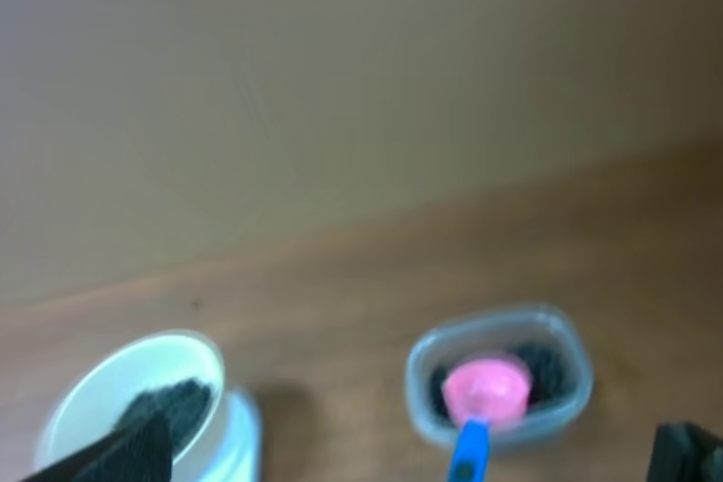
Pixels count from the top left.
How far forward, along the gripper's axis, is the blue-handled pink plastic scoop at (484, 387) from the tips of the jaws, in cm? 30.8
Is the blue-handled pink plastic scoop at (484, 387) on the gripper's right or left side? right
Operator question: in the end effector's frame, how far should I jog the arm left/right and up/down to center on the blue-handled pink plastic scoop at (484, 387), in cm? 5.8 right and 23.3 down
